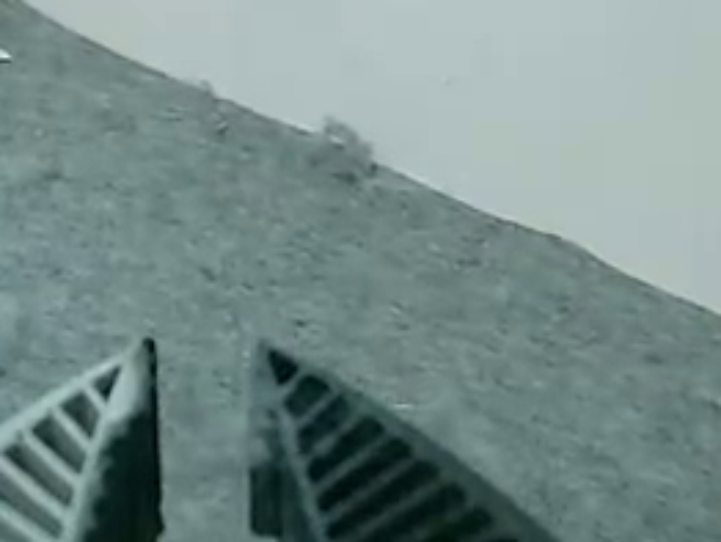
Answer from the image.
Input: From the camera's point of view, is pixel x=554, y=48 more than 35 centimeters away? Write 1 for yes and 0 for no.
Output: 1
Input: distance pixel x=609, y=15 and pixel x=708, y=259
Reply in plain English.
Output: I'd say 11.6 centimeters.
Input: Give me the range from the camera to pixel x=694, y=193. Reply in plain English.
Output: Around 53.6 centimeters.
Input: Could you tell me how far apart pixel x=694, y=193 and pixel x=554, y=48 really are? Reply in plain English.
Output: Approximately 8.6 centimeters.
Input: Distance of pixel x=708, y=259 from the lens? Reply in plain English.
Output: Looks like 54.6 centimeters.
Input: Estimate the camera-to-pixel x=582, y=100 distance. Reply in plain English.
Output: The camera is 53.4 centimeters from pixel x=582, y=100.
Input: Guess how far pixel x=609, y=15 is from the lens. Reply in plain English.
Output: Estimated at 51.0 centimeters.
